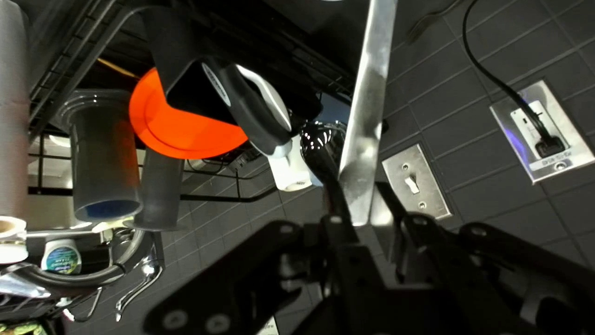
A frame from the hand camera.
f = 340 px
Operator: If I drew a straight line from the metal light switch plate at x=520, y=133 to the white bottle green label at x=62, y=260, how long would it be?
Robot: around 109.4 cm
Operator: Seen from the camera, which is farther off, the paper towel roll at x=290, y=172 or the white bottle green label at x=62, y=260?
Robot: the white bottle green label
